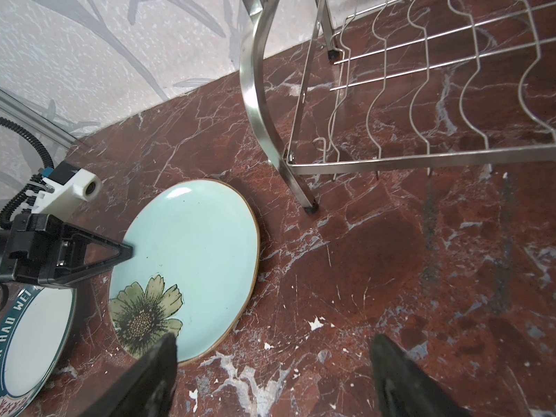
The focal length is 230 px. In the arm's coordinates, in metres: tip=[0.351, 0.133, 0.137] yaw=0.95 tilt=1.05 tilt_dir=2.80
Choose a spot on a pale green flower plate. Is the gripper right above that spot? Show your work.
Pale green flower plate: at (180, 288)
Where the gripper would land: (336, 348)
Offset right in the picture ≈ -0.171 m
Offset up in the picture ≈ 0.060 m
Picture right, in the arm's axes = (cos(yaw), sin(yaw)) = (cos(0.95), sin(0.95)) = (0.582, 0.813)
Picture up, in the arm's axes = (-sin(yaw), cos(yaw)) = (-0.813, 0.582)
Move = offset right · picture right + offset up · picture up = -0.171 · (0.582, 0.813) + 0.060 · (-0.813, 0.582) = (-0.148, -0.104) m
Goal = tip + move = (0.351, 0.133) + (-0.148, -0.104) = (0.203, 0.029) m
Length of the move = √((-0.148)² + (-0.104)²) = 0.181 m
Lined up (within 0.02 m)? 0.181 ≥ 0.02, so no
